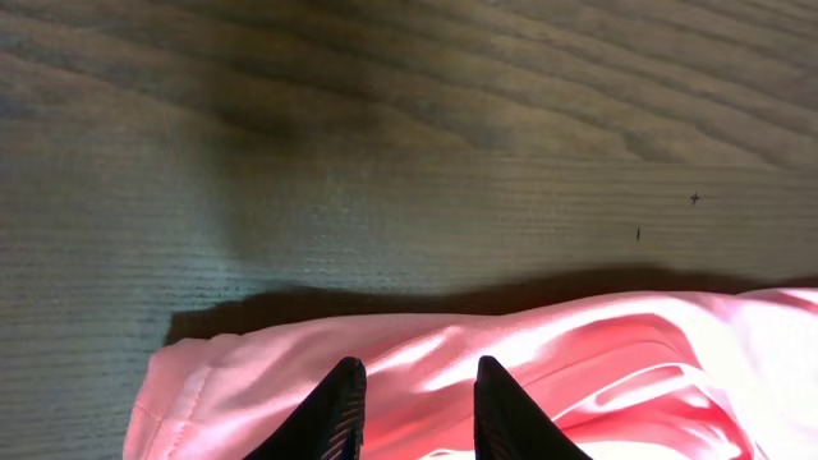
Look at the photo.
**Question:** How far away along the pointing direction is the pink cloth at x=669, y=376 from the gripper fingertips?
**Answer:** Approximately 71 mm.

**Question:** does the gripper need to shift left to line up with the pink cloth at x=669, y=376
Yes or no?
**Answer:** no

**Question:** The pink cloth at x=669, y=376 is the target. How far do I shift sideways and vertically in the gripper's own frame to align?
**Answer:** 120 mm to the right / 72 mm down.

